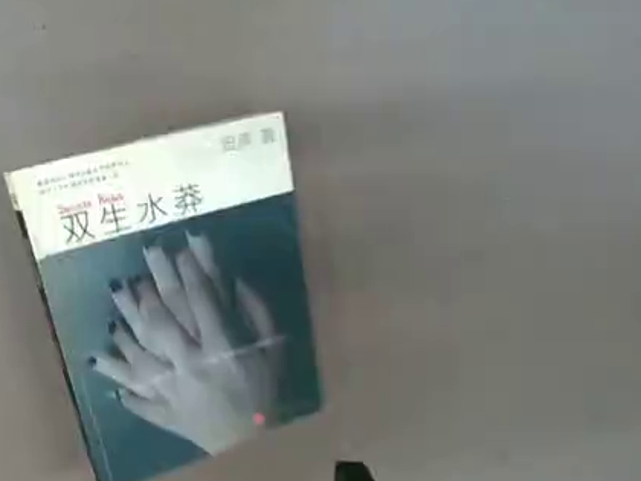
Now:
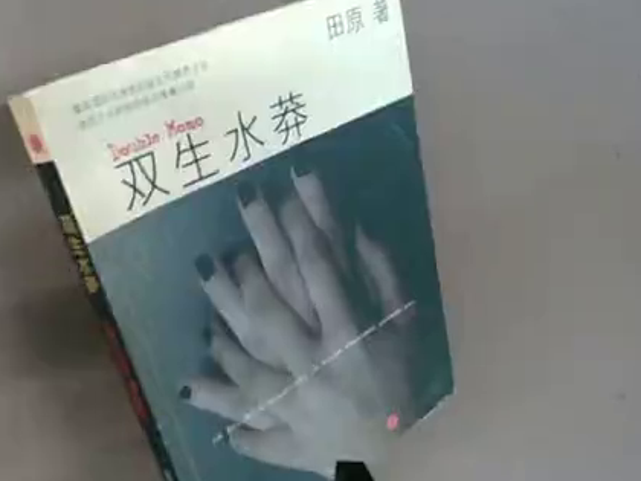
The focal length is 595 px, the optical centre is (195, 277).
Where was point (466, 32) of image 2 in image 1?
[352, 150]
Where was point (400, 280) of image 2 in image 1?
[273, 317]
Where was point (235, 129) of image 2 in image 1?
[146, 203]
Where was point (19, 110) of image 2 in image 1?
[7, 180]
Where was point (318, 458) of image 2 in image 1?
[190, 429]
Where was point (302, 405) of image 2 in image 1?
[181, 389]
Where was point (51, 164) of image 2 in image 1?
[20, 212]
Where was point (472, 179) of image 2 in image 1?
[354, 254]
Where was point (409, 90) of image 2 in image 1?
[290, 188]
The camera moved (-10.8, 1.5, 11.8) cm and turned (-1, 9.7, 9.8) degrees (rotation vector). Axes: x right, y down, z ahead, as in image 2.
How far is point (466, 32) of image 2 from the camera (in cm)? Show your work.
In image 1: (352, 150)
Lens distortion: small
Corrected for the turn = (352, 150) rotated by (1, -9.7, -9.8) degrees = (225, 127)
Disparity in x = 225 - 466 = -241 px
Pixels from centre = 225 - 195 = 30 px
Depth = (focal length · move right - pixels from centre · move ahead) / disparity = (595 · (-10.8) - 30 · 11.8) / (-241) = (-6426 - 354) / (-241) = -6780 / (-241) = 28.1 cm
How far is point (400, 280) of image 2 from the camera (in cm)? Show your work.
In image 1: (273, 317)
Lens distortion: small
Corrected for the turn = (273, 317) rotated by (1, -9.7, -9.8) degrees = (177, 301)
Disparity in x = 177 - 400 = -223 px
Pixels from centre = 177 - 195 = -18 px
Depth = (focal length · move right - pixels from centre · move ahead) / disparity = (595 · (-10.8) - (-18) · 11.8) / (-223) = (-6426 - (-212.4)) / (-223) = -6213.6 / (-223) = 27.9 cm
